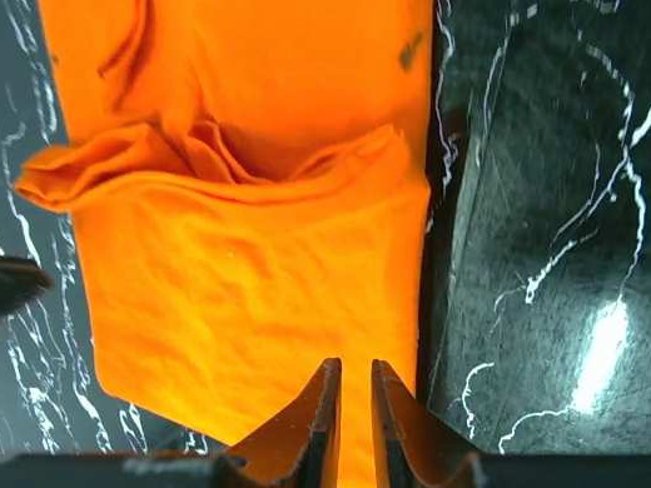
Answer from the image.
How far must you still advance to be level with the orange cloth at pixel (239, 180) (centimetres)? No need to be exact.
9cm.
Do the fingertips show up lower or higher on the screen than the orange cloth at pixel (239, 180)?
Lower.
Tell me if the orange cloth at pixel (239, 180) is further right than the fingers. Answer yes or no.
No.
